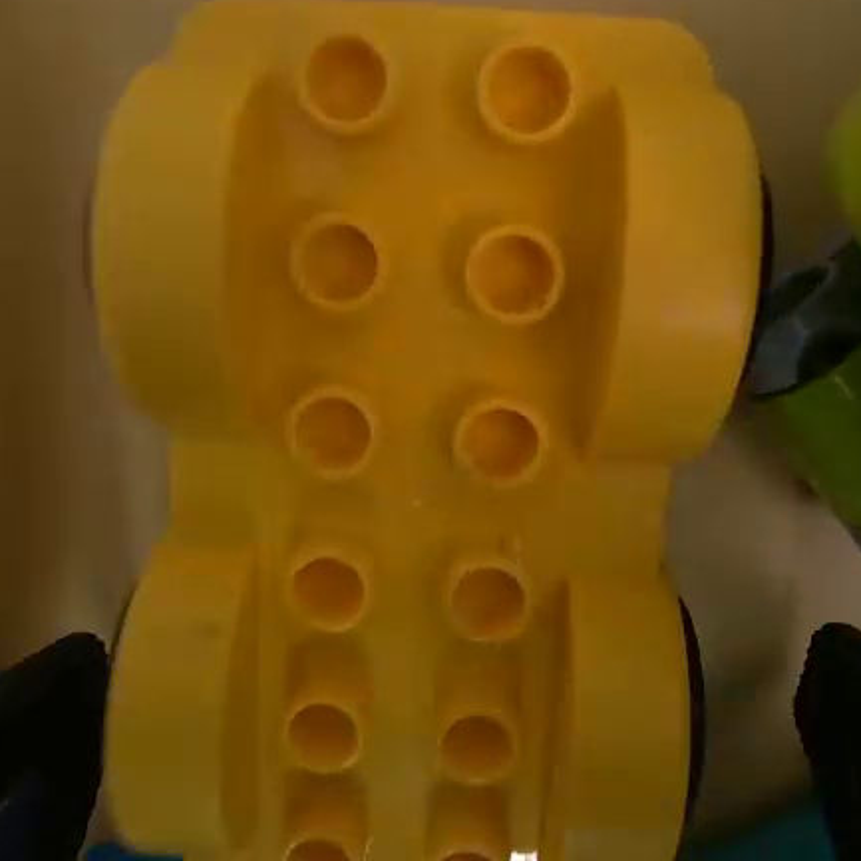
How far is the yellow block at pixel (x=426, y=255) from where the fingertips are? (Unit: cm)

5.4 centimetres

